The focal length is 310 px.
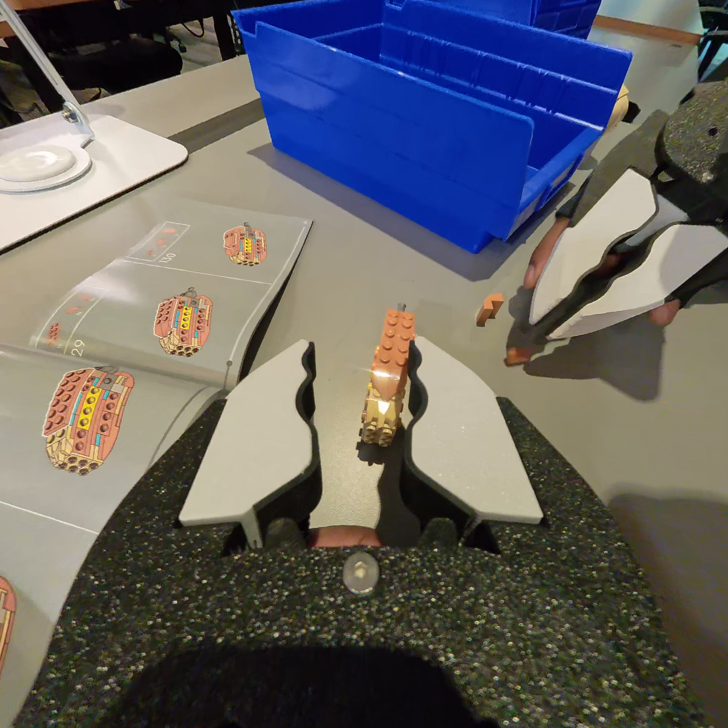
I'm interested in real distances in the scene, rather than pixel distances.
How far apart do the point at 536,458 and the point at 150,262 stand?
0.274m

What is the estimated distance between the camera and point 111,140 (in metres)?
0.330

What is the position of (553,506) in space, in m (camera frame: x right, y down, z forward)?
(0.039, 0.030, 0.064)

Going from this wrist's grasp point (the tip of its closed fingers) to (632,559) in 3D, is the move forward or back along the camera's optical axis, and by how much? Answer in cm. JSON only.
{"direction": "back", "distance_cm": 8.9}

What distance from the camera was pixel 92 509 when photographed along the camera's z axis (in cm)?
12.6

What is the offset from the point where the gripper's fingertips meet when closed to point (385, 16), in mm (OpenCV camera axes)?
(26, -400, 216)

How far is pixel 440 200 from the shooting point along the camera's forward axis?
0.251m

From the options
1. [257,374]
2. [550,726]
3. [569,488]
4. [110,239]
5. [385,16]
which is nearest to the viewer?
[550,726]

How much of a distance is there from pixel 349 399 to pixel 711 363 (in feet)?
0.856

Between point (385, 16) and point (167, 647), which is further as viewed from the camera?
point (385, 16)

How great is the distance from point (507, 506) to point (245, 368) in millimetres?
170

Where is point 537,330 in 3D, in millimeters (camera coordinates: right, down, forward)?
(128, -25, 227)

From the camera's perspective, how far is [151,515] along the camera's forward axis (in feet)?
0.203

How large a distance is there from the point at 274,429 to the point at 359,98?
270mm

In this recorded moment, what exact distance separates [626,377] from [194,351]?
0.918 feet

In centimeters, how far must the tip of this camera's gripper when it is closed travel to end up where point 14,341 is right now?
22.7

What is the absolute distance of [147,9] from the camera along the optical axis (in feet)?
4.098

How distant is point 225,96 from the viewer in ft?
1.369

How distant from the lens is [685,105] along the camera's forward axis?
0.518 feet

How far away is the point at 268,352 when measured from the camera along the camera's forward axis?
0.202 m

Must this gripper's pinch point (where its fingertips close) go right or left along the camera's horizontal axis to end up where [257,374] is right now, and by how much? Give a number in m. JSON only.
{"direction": "left", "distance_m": 0.035}

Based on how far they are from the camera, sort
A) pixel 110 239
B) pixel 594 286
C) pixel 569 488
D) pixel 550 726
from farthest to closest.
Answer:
pixel 110 239
pixel 594 286
pixel 569 488
pixel 550 726

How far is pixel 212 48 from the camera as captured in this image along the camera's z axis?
2.963 m

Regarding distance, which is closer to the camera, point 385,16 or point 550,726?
point 550,726

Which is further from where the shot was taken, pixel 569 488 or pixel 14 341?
pixel 14 341

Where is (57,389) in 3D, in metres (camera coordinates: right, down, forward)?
(-0.141, 0.012, 0.141)

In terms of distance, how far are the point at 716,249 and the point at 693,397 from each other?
0.329ft
